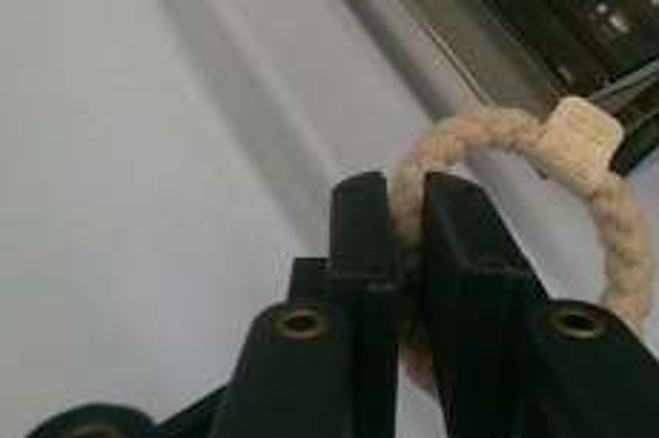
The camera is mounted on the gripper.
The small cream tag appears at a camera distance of 3.6 in.
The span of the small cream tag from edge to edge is 0.4 in.
